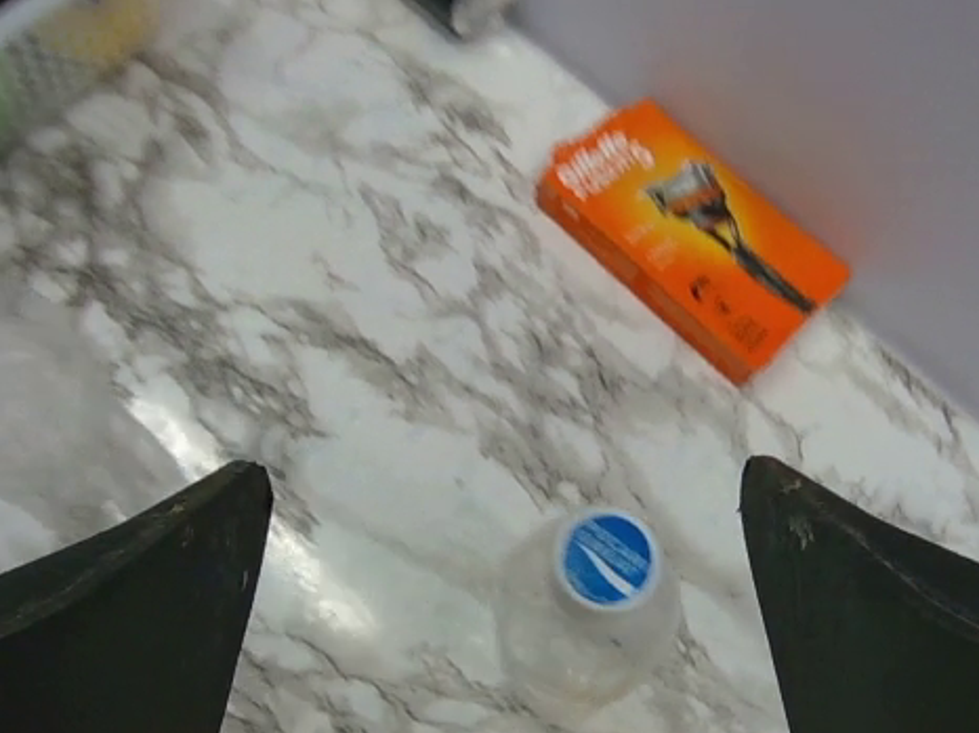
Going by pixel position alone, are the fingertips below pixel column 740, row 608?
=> Nope
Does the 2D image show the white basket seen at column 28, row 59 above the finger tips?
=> Yep
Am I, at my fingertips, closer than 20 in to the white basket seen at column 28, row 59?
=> Yep
